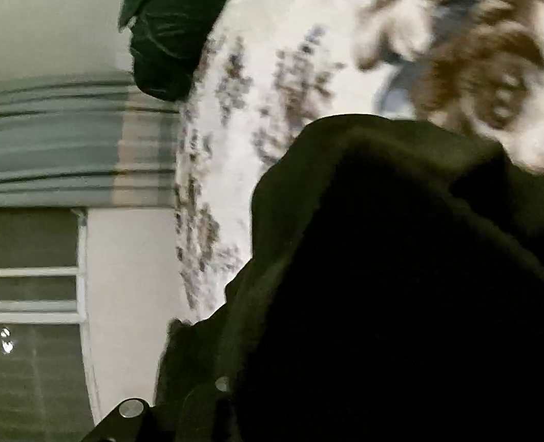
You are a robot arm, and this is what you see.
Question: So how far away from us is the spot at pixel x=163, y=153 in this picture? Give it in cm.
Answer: 172.9

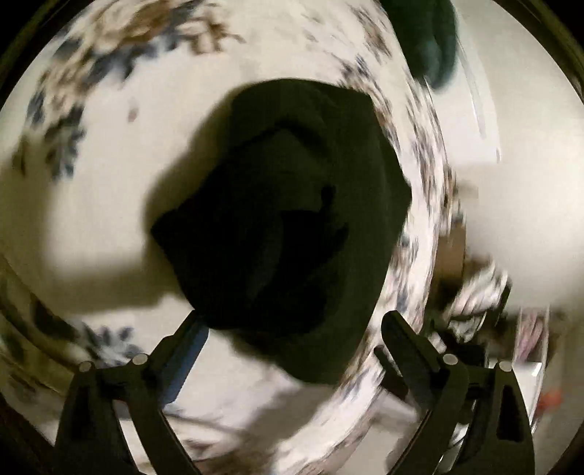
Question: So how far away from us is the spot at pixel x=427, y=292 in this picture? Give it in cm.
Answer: 60.5

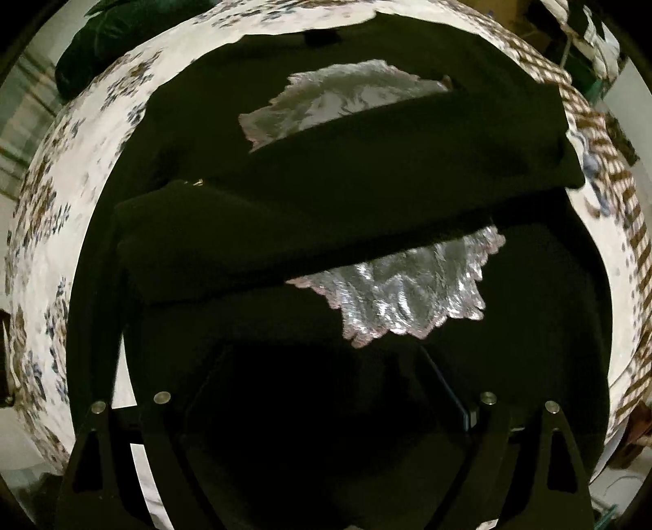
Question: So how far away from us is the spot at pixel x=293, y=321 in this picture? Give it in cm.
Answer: 11.4

